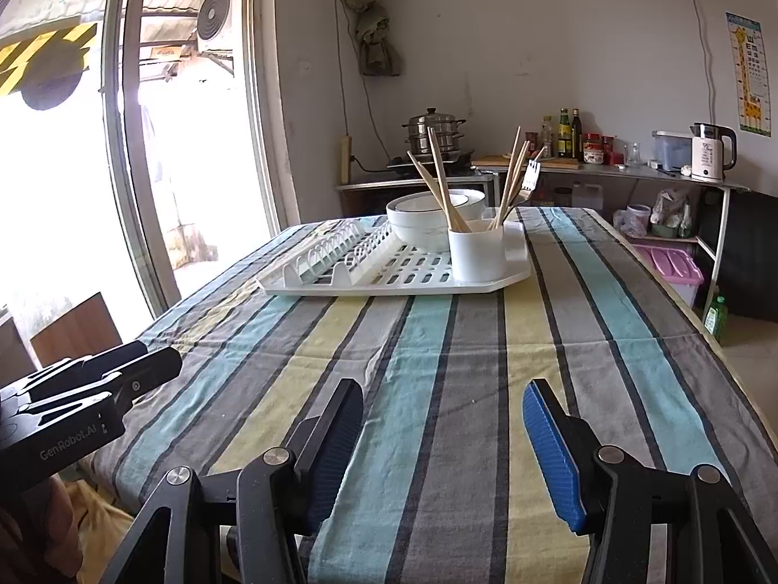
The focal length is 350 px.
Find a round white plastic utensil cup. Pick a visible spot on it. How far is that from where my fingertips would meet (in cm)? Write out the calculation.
Where the fingertips would meet: pixel (442, 395), depth ≈ 12.9 cm
Round white plastic utensil cup: pixel (478, 252), depth ≈ 39.6 cm
Ahead = object depth − fingertip depth = 39.6 − 12.9 = 26.7 cm
Right of the fingertips ≈ 4.3 cm
Down from the fingertips ≈ -8.9 cm
Straight-line distance = √(ahead² + right² + down²) = √(26.7² + 4.3² + (-8.9)²) = 28.5 cm
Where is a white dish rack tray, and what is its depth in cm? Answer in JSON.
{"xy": [314, 274], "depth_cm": 48.9}
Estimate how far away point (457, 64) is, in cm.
155.8
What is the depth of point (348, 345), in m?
0.337
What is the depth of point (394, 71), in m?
1.636
